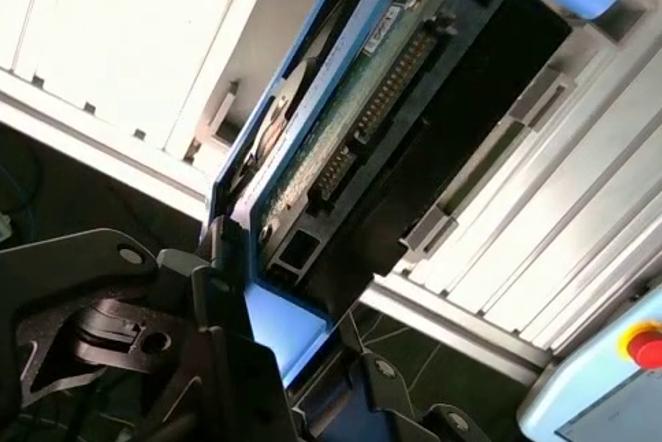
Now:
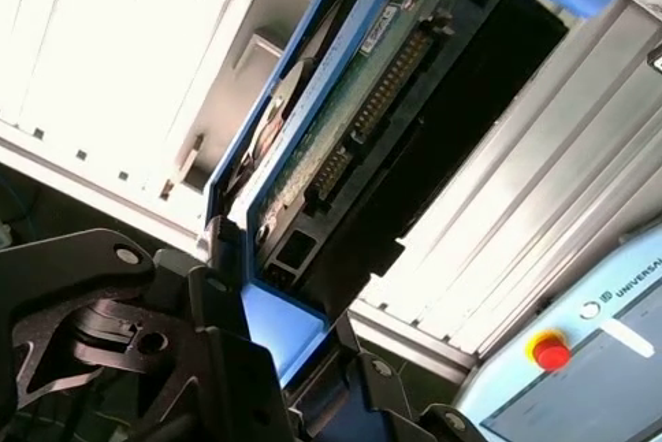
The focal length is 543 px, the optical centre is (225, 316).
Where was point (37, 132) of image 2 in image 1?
[36, 79]
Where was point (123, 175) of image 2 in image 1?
[140, 134]
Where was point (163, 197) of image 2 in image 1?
[187, 161]
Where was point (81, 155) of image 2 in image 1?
[89, 108]
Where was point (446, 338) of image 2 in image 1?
[516, 332]
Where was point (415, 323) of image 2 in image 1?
[480, 314]
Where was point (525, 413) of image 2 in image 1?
[610, 420]
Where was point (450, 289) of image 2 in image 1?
[525, 273]
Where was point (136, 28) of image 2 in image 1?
out of view
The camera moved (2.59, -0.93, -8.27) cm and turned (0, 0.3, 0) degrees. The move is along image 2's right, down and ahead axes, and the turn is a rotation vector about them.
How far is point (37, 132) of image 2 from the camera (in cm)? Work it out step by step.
In image 1: (36, 79)
Lens distortion: small
Corrected for the turn = (36, 79) rotated by (0, -0.3, 0) degrees = (33, 79)
Parallax in y = 79 − 132 = -53 px
Pixels from centre = 79 − 316 = -237 px
Depth = (focal length × move down − pixels from centre × move ahead) / parallax = (543 × (-0.93) − (-237) × (-8.27)) / (-53) = (-504.99 − 1959.99) / (-53) = -2464.98 / (-53) = 46.5 cm
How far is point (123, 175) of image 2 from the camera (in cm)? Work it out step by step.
In image 1: (140, 134)
Lens distortion: small
Corrected for the turn = (140, 134) rotated by (0, -0.3, 0) degrees = (137, 134)
Parallax in y = 134 − 175 = -41 px
Pixels from centre = 134 − 316 = -182 px
Depth = (focal length × move down − pixels from centre × move ahead) / parallax = (543 × (-0.93) − (-182) × (-8.27)) / (-41) = (-504.99 − 1505.14) / (-41) = -2010.13 / (-41) = 49.0 cm
